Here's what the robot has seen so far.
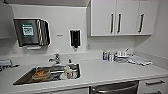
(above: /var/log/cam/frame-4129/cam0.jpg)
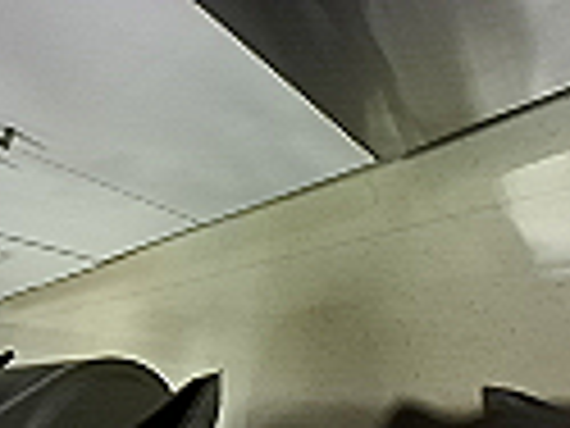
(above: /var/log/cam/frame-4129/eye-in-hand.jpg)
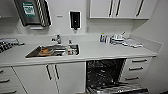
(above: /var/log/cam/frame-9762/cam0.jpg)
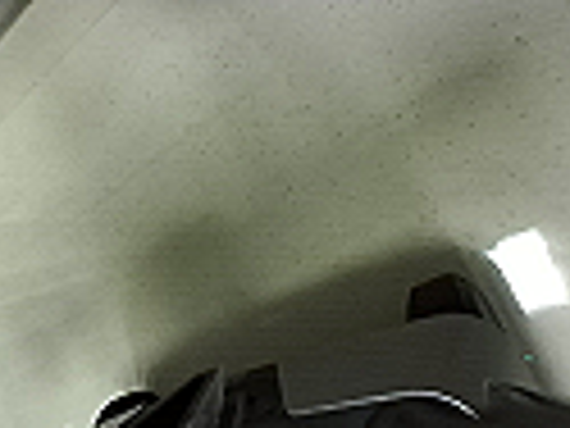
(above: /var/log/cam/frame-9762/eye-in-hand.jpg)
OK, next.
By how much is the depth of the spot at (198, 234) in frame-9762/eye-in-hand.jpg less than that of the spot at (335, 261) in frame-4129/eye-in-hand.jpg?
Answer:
12.9 centimetres
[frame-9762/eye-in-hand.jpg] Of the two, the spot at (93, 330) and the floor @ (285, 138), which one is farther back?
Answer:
the spot at (93, 330)
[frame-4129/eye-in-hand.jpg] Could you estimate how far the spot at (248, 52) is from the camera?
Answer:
52.7 centimetres
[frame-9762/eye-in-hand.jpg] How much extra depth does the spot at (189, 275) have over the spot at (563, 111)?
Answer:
25.7 centimetres
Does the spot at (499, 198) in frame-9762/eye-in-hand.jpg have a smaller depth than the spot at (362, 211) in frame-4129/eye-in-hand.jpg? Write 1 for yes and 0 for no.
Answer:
1
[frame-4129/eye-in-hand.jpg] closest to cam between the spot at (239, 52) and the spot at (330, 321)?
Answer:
the spot at (239, 52)
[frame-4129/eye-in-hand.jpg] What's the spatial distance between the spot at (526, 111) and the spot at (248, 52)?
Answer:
50.1 centimetres
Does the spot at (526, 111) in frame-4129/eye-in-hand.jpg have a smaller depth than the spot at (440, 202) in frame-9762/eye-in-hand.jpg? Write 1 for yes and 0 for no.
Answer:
0
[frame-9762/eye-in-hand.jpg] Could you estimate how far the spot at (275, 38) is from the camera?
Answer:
63.5 centimetres
